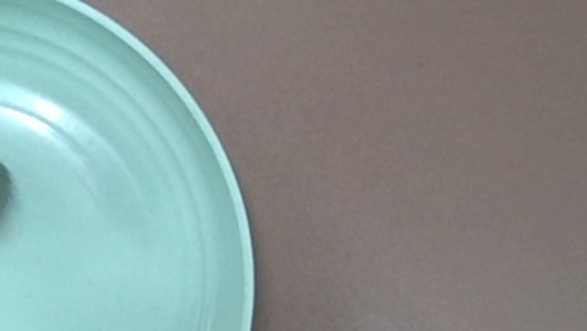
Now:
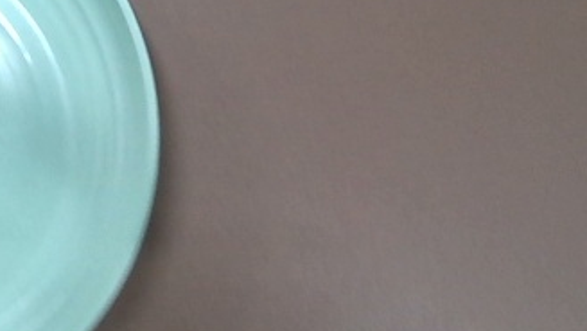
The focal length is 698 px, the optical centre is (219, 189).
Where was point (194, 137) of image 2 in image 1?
[285, 273]
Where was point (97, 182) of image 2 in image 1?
[189, 325]
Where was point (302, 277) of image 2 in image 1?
out of view
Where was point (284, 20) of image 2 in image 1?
[377, 153]
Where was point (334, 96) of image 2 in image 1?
[427, 228]
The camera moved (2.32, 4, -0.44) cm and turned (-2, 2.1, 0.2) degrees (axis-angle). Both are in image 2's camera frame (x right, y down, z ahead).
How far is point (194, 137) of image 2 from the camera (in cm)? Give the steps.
Same point in image 1: (285, 273)
Lens distortion: small
With the camera's turn undone = (285, 273) rotated by (2, -2.1, -0.2) degrees = (259, 248)
Disparity in y = 248 - 137 = 111 px
Pixels from centre = 248 - 189 = 59 px
Depth = (focal length * move down - pixels from centre * move ahead) / disparity = (698 * 4 - 59 * (-0.44)) / 111 = (2792 - (-25.96)) / 111 = 2817.96 / 111 = 25.4 cm
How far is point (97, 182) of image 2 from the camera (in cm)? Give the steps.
Same point in image 1: (189, 325)
Lens distortion: small
With the camera's turn undone = (189, 325) rotated by (2, -2.1, -0.2) degrees = (164, 300)
Disparity in y = 300 - 182 = 118 px
Pixels from centre = 300 - 189 = 111 px
Depth = (focal length * move down - pixels from centre * move ahead) / disparity = (698 * 4 - 111 * (-0.44)) / 118 = (2792 - (-48.84)) / 118 = 2840.84 / 118 = 24.1 cm
